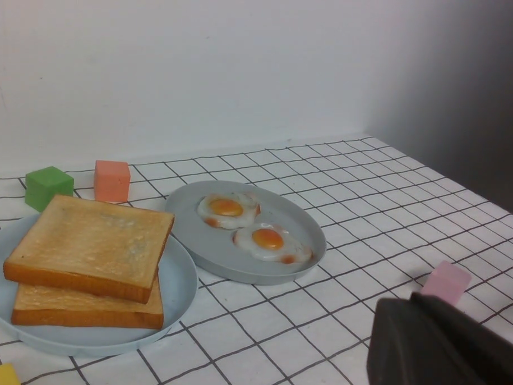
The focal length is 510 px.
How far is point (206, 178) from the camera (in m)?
0.745
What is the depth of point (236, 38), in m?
0.699
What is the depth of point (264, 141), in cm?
85.3
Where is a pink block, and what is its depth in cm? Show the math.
Position in the image: (448, 279)
Endpoints: (429, 275), (463, 292)
Size in pixels = √((463 - 429)² + (292 - 275)²) = 38 px
True size ≈ 4.0 cm
Distance = focal length · true size / size in pixels = 510 · 4.0 / 38 = 53.7 cm
